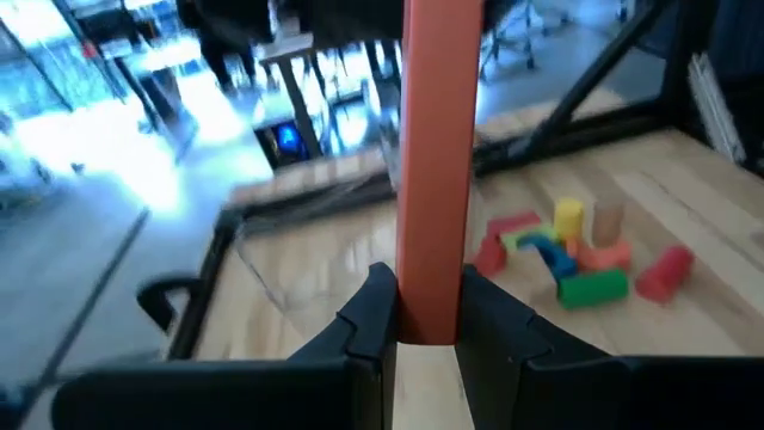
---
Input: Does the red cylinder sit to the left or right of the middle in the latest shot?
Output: Right.
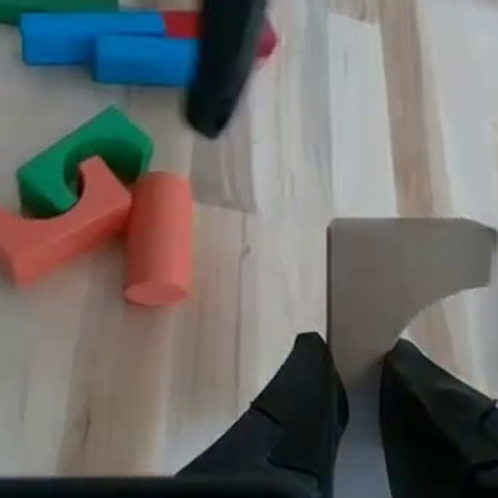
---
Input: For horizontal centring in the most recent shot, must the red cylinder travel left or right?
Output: Right.
